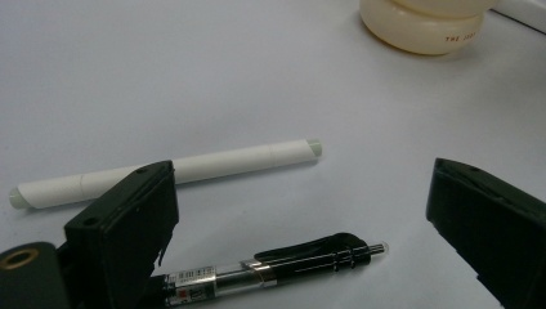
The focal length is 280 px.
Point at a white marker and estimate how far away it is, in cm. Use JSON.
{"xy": [76, 188], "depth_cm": 12.8}
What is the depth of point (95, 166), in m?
0.15
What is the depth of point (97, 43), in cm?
20.7
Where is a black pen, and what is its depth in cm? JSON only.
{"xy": [340, 251], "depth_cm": 12.5}
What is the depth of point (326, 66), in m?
0.21
